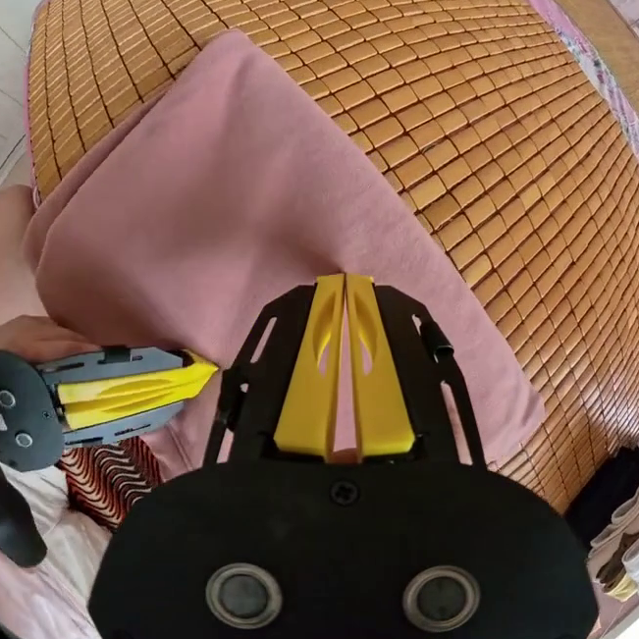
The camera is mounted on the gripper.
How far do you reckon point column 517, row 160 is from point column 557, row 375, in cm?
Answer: 27
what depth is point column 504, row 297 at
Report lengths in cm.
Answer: 25
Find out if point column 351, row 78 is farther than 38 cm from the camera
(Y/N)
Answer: N
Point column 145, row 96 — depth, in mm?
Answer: 196
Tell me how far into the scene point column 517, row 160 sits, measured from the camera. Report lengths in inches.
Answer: 8
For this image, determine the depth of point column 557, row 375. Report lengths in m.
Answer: 0.27
